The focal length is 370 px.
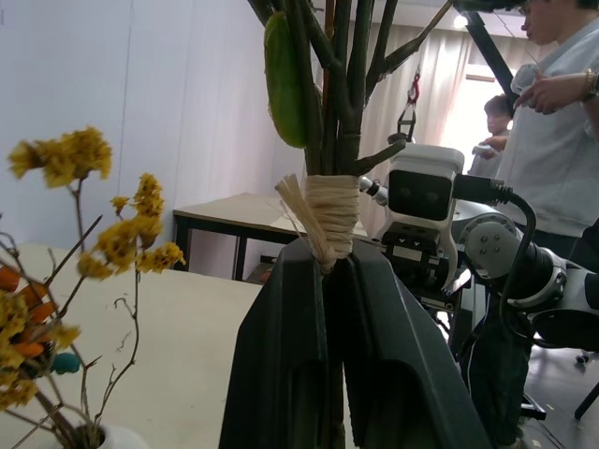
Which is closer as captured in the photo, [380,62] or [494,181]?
[380,62]

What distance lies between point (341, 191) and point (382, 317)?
0.032 metres

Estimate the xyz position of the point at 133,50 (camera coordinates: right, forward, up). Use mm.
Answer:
(-424, 930, 453)

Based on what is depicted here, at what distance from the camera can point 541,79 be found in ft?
2.981

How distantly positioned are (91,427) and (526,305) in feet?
1.229

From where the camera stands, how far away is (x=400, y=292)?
6.9 centimetres

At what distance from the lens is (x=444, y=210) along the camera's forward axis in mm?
244

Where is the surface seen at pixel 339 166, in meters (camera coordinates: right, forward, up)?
(0.009, 0.086, 0.014)

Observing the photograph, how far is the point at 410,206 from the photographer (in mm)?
256

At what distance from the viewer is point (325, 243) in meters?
0.082

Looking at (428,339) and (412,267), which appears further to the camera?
(412,267)

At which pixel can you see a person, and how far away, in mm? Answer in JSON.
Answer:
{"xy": [562, 141], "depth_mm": 956}

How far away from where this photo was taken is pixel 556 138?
37.85 inches

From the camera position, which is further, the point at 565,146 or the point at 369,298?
the point at 565,146

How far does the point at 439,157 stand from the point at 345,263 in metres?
0.192

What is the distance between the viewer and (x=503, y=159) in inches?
41.28

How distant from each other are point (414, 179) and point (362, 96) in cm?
17.2

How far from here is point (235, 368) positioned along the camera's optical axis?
0.207 feet
